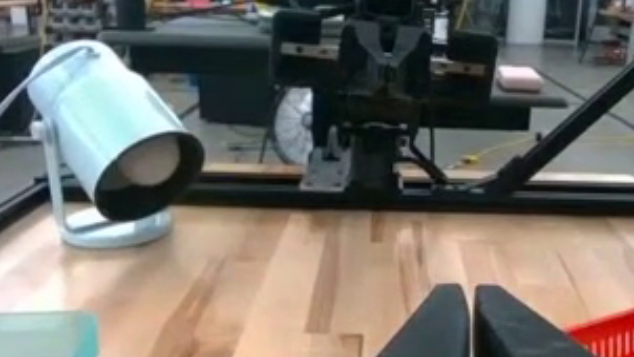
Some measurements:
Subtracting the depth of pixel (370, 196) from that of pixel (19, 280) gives -139 mm.
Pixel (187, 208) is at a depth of 607 mm.
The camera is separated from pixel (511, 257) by 508 mm.
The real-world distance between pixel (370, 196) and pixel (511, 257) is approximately 167 mm.
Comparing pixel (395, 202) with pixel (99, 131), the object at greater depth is pixel (395, 202).
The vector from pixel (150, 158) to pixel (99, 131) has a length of 55 mm.
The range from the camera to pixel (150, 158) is 588 mm.
